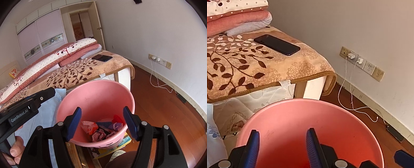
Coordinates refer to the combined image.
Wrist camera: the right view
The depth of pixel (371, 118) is 114.6 cm.
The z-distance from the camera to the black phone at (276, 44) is 51.6 cm.
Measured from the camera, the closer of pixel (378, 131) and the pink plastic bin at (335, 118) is the pink plastic bin at (335, 118).
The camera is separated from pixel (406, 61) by 100.7 cm.
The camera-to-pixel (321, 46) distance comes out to 152.9 cm.
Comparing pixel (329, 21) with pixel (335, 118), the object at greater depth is pixel (329, 21).
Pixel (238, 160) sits 7.7 cm from the camera.
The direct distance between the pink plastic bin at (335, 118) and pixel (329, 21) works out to 126.1 cm.
